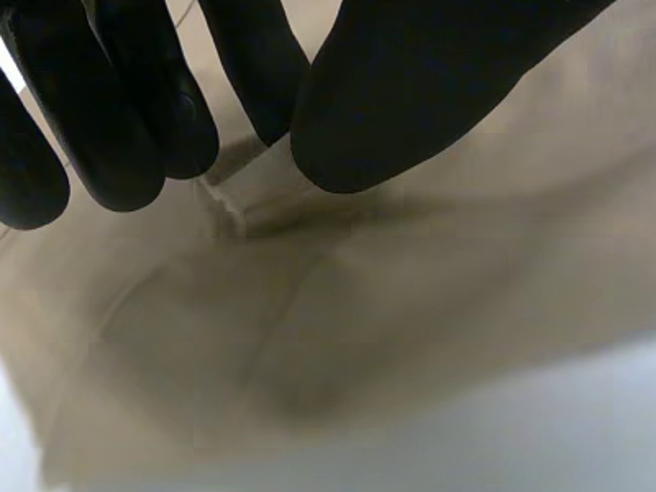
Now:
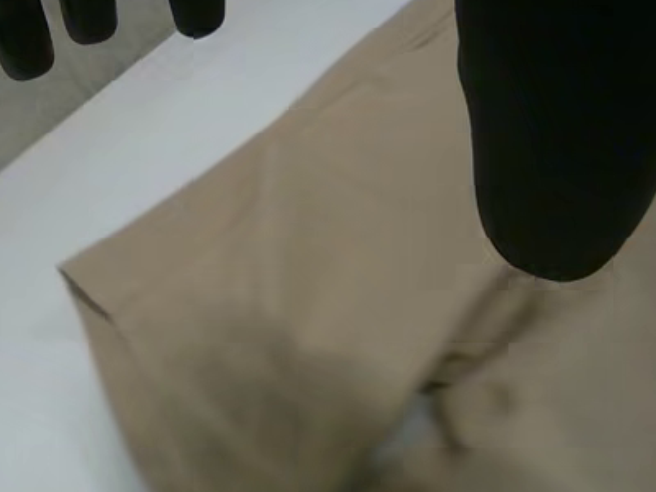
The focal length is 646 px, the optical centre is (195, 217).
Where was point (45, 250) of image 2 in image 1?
out of view
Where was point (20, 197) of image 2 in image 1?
out of view
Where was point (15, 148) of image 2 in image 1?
out of view
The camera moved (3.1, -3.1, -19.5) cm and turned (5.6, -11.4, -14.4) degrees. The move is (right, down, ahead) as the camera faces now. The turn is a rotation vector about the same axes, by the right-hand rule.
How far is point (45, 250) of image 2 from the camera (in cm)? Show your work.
Same point in image 1: out of view, so can't triangulate
Estimated depth ≈ 57.3 cm
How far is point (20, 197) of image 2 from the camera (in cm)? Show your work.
Same point in image 1: out of view, so can't triangulate
Estimated depth ≈ 68.5 cm
